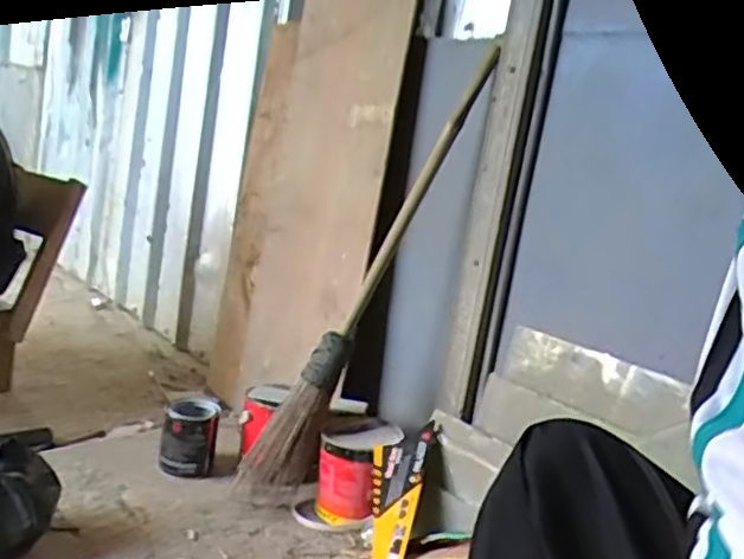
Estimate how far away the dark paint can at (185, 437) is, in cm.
145.0
